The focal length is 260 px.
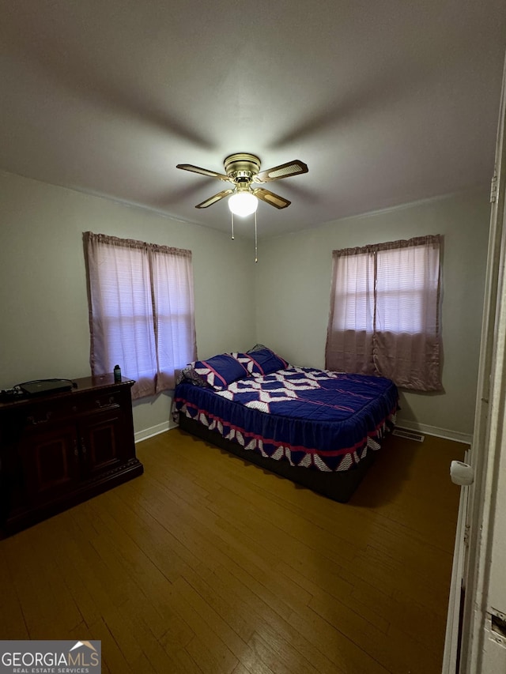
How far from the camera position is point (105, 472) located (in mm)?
2189

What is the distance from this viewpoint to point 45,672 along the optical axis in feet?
3.56

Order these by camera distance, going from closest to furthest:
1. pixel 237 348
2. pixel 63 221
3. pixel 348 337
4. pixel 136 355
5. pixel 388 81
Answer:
pixel 388 81
pixel 63 221
pixel 136 355
pixel 348 337
pixel 237 348

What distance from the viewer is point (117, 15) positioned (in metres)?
1.00

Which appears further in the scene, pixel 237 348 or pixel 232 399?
pixel 237 348

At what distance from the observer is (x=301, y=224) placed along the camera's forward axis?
3.51m

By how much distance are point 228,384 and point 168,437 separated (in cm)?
93

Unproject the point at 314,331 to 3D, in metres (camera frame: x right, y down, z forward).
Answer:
(0.87, -0.08, 3.75)

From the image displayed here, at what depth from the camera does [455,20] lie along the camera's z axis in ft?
3.35

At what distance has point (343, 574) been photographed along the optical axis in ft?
4.76

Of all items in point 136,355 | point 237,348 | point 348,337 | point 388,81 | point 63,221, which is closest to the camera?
point 388,81

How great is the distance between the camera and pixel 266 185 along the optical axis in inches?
92.3

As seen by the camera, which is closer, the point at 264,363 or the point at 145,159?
the point at 145,159

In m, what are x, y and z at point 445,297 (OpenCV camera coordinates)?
(2.01, -0.41, 2.76)

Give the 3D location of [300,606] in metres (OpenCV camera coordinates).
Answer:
(0.23, 1.32, 1.30)

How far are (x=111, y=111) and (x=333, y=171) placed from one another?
1565 mm

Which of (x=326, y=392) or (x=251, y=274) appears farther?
(x=251, y=274)

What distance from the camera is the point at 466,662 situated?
55cm

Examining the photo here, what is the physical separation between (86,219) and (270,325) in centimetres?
270

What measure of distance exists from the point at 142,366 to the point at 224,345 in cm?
128

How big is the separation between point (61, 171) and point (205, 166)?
1137mm

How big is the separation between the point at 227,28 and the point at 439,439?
3.60 meters

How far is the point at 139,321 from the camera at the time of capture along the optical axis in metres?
2.87
